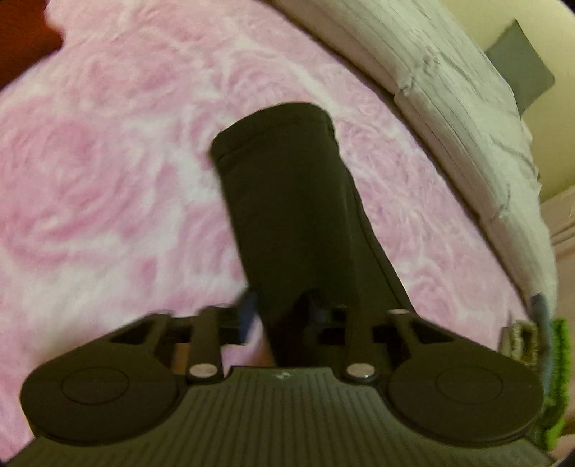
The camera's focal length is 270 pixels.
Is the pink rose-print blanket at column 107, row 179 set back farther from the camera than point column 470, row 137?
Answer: No.
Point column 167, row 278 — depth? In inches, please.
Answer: It's roughly 5.3 in from the lens.
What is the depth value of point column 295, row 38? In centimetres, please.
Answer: The camera is 31.8 cm from point column 295, row 38.
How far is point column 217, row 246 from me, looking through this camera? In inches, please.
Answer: The depth is 6.2 in.
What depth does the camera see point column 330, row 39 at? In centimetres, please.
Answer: Somewhere near 35.7 cm.
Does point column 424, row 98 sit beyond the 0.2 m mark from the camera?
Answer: Yes.
